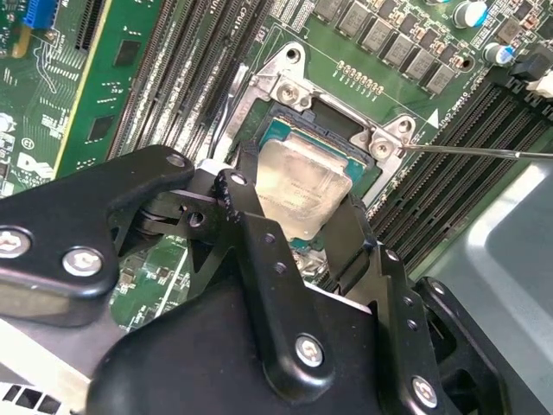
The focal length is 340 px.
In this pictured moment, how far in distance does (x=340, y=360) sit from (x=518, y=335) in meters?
0.102

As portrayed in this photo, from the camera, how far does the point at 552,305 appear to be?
0.127 metres

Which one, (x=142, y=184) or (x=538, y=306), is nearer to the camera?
(x=142, y=184)

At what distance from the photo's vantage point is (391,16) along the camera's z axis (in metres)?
0.126

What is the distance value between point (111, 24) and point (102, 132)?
0.043 meters

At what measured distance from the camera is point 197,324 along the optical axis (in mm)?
63

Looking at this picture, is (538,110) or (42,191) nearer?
(42,191)

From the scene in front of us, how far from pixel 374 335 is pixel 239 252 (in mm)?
39

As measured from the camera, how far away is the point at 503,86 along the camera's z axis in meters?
0.128

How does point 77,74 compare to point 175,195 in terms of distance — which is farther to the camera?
point 77,74

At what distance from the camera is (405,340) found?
78mm

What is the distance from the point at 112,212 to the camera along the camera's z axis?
0.075m

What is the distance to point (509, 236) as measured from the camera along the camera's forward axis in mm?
155

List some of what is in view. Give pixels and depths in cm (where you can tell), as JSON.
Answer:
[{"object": "thin wire locking lever", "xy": [467, 151]}, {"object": "cpu", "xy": [302, 185], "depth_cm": 14.4}]

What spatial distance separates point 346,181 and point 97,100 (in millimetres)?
98

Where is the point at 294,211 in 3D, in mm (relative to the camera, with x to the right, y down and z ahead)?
(9, 2, 151)

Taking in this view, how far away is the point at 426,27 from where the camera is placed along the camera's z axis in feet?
0.421

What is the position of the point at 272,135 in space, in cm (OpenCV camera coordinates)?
(-0.1, -2.8, 13.8)
